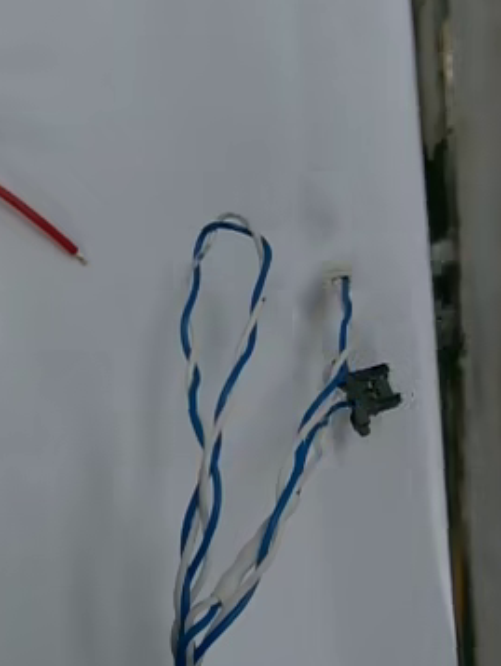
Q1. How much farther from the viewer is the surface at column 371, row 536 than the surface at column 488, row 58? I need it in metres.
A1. 0.020

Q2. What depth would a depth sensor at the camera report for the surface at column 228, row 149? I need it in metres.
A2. 0.145

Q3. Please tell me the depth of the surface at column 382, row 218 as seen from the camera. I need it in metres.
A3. 0.150

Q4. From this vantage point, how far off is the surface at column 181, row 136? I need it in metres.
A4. 0.144

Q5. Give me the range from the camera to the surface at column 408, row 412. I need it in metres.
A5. 0.155

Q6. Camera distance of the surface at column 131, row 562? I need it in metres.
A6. 0.151

